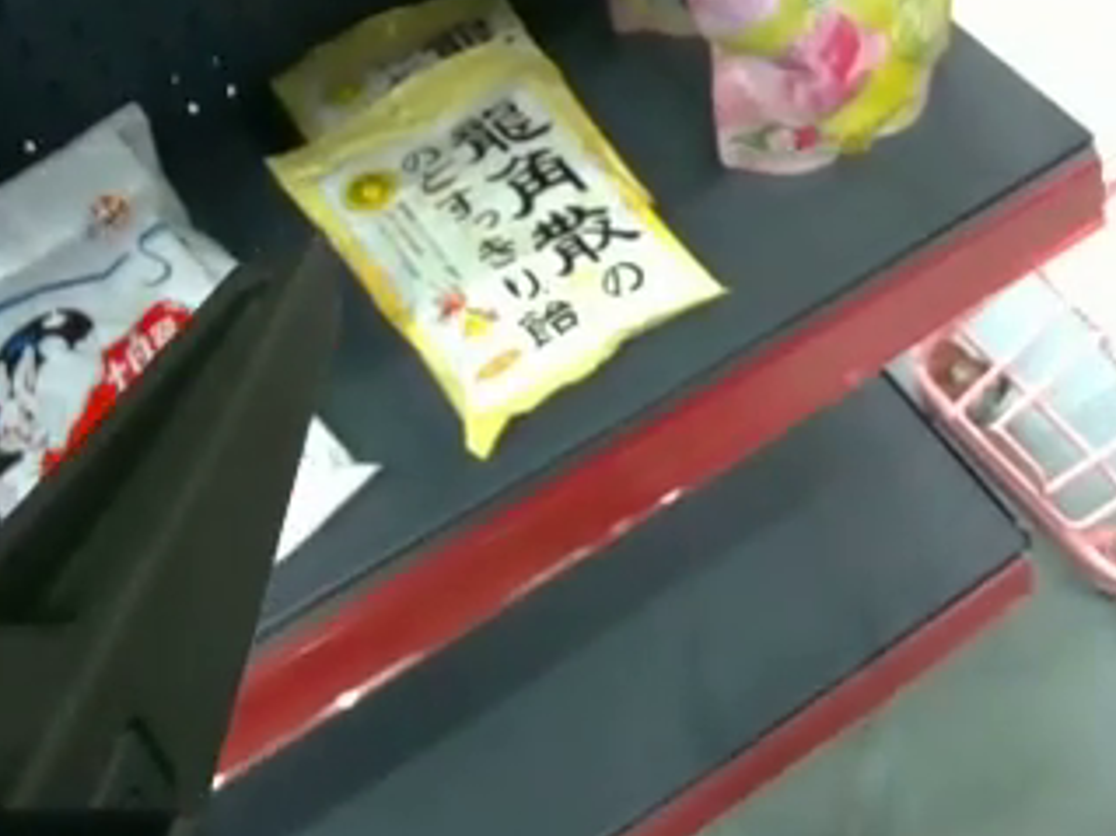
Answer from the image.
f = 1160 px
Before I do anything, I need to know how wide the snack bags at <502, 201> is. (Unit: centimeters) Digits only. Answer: 13.1
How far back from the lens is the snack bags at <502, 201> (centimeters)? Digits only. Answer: 53.3
